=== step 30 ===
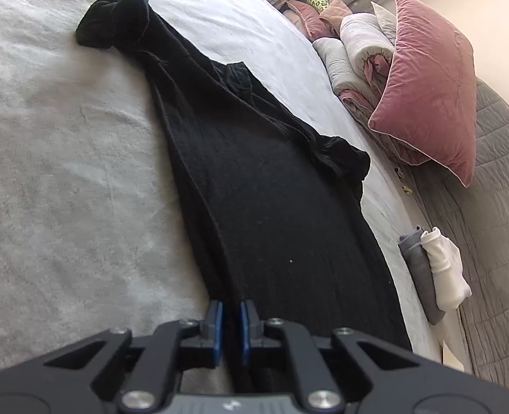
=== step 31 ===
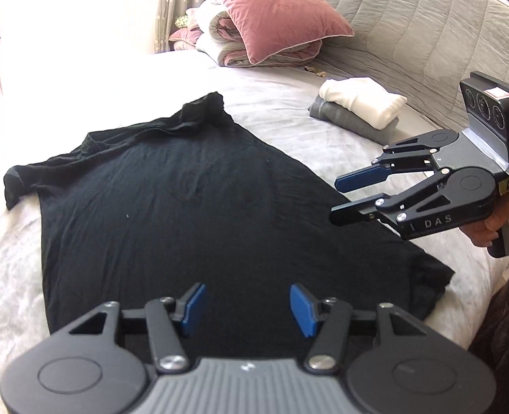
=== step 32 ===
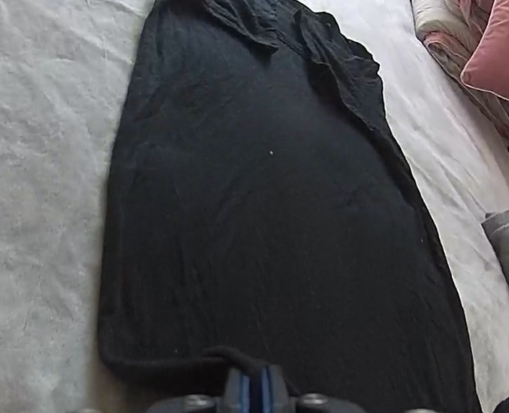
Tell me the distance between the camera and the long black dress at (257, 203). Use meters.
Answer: The camera is 0.312 metres from the long black dress at (257, 203).
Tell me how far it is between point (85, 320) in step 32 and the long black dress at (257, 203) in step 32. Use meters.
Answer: Roughly 0.146 metres in a straight line.
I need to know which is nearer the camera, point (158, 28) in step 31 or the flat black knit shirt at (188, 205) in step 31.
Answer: The flat black knit shirt at (188, 205) in step 31 is nearer.
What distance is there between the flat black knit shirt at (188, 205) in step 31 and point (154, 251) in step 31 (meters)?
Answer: 0.073 metres or so.
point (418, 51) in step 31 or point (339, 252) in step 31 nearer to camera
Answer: Point (339, 252) in step 31 is the nearer one.
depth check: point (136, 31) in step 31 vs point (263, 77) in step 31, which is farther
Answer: I'd go with point (136, 31) in step 31.
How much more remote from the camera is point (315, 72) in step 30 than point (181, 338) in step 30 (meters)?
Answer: Just about 0.817 metres.
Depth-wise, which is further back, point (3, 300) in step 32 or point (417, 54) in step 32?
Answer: Point (417, 54) in step 32 is further.
